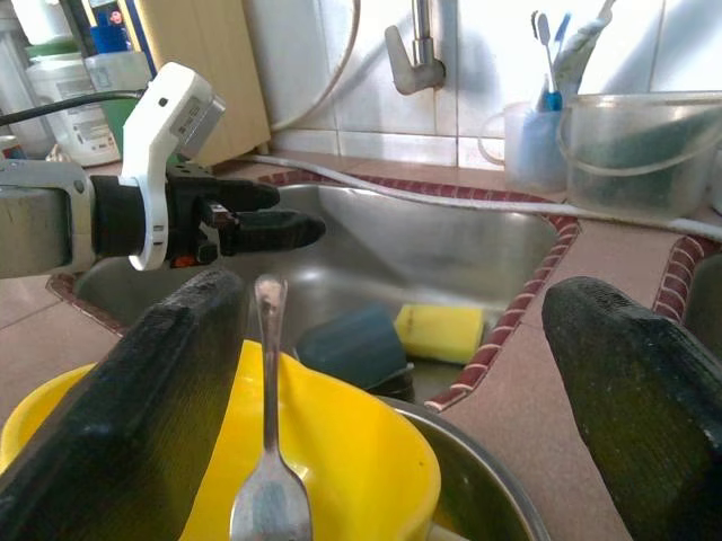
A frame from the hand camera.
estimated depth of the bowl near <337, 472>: 5.7 in
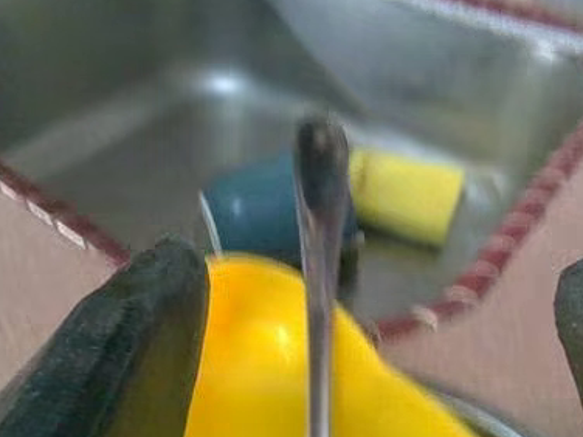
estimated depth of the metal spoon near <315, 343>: 5.6 in
